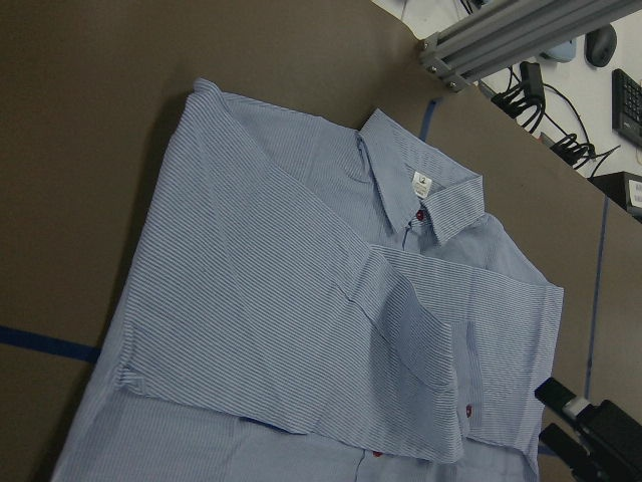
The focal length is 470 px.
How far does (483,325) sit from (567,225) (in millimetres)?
247

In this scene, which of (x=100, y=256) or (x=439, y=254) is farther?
(x=439, y=254)

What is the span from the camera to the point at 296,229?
0.410 metres

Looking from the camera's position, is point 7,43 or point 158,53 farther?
point 158,53

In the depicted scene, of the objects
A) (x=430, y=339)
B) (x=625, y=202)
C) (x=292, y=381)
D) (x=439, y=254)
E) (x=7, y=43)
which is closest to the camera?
(x=7, y=43)

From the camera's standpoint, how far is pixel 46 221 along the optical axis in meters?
0.306

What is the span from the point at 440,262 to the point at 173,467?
12.83 inches

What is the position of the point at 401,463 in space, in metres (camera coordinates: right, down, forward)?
(0.079, 0.216, 0.459)

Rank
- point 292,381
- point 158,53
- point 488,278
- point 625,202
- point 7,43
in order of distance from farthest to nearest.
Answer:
point 625,202 > point 488,278 > point 292,381 > point 158,53 > point 7,43

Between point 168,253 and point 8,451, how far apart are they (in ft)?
0.511

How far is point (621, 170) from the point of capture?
1.009 meters

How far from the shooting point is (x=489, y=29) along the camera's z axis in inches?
17.49

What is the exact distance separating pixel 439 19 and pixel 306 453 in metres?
0.635

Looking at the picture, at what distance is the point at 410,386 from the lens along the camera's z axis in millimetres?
445

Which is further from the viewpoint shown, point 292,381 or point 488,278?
point 488,278

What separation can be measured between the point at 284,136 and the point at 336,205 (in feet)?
0.265

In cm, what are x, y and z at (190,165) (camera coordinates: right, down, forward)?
(-10.1, -6.0, 35.8)

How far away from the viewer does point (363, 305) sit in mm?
443

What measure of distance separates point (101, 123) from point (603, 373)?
74.0 cm

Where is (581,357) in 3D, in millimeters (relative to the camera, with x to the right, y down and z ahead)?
(372, 164, 666)

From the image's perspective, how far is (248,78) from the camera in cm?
39.9

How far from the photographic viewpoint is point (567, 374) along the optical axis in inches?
25.25

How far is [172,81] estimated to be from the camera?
361 mm
